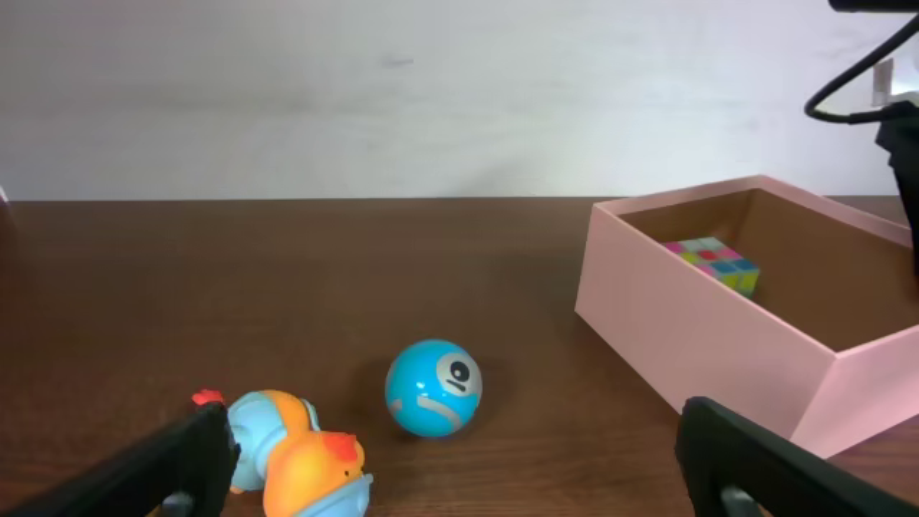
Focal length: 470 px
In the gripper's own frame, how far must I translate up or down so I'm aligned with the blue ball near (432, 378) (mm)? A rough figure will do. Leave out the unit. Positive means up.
-102

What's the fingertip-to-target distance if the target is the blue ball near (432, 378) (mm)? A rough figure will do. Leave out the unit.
169

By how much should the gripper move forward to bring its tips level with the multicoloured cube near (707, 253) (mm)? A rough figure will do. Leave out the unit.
274

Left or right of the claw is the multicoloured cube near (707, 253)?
right

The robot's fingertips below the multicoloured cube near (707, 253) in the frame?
yes

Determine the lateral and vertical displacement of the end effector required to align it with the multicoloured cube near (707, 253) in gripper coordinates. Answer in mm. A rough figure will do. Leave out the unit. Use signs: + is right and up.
203, -91

